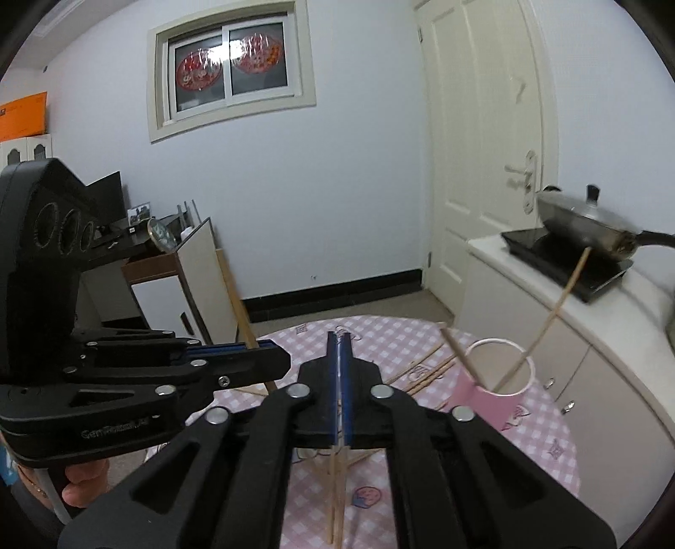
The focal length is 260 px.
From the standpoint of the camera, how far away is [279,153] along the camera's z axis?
136.1 cm

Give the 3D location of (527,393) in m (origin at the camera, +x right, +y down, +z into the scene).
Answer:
(0.272, 0.166, 0.268)

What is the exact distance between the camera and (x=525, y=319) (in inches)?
16.20

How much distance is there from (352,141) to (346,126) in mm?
99

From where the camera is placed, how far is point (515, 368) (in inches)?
8.58

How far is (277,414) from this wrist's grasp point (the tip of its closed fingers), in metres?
0.064

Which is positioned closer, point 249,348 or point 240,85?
point 249,348

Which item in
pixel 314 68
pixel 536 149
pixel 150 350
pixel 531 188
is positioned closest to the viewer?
pixel 150 350

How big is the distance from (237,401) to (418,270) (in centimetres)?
172.2

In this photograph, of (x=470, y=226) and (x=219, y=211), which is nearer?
(x=470, y=226)

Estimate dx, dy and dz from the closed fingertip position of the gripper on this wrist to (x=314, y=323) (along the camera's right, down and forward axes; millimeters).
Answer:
(-41, 52, 347)

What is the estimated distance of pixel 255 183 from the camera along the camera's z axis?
1.406 meters

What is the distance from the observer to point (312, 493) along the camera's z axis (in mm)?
204

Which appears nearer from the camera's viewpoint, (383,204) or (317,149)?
(317,149)

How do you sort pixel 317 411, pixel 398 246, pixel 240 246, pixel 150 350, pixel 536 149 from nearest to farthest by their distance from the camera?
pixel 317 411
pixel 150 350
pixel 536 149
pixel 240 246
pixel 398 246

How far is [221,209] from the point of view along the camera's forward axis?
4.683ft

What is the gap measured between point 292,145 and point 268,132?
15.8 cm

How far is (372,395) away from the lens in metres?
0.079

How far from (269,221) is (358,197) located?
56.5cm

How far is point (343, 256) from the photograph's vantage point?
1718 mm

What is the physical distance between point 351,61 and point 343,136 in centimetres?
50.6

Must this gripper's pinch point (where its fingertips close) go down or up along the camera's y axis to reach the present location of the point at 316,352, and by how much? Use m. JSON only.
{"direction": "down", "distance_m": 0.087}

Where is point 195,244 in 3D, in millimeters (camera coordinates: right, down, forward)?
(-658, -147, 1096)

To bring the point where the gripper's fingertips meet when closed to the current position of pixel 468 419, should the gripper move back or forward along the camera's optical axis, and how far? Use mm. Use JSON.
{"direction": "back", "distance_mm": 66}

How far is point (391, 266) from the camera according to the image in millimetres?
1818

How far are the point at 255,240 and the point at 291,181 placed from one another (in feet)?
1.377

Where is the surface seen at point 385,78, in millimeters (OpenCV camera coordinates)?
(303, -1197, 1235)
